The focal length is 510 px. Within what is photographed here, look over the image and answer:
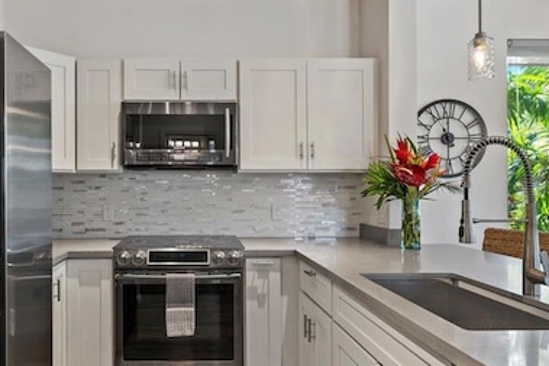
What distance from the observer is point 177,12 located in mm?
3435

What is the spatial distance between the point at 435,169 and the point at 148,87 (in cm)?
176

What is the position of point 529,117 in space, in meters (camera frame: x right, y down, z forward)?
(1.81, -0.47, 3.99)

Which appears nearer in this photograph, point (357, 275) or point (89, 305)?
point (357, 275)

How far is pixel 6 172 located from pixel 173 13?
2267 millimetres

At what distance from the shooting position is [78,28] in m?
3.33

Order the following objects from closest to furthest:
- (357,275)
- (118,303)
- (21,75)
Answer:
(21,75)
(357,275)
(118,303)

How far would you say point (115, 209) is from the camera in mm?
3394

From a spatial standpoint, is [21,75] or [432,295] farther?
[432,295]

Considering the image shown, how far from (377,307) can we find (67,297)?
1.89m

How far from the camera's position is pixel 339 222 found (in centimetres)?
364

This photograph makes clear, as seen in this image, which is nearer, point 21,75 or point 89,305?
point 21,75

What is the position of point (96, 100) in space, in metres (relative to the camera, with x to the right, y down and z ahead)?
(-1.13, -0.52, 3.11)

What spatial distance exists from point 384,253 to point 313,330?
0.56m

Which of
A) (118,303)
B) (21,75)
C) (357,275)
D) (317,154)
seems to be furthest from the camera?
(317,154)

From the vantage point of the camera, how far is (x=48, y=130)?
6.33ft

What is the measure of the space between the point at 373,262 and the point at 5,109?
1.74 meters

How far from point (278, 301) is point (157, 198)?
43.4 inches

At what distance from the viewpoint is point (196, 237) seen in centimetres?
333

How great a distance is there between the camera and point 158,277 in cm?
282

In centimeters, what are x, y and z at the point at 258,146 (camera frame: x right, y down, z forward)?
(-11, -23, 328)

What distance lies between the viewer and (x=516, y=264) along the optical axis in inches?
97.3

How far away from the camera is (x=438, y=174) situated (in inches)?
116
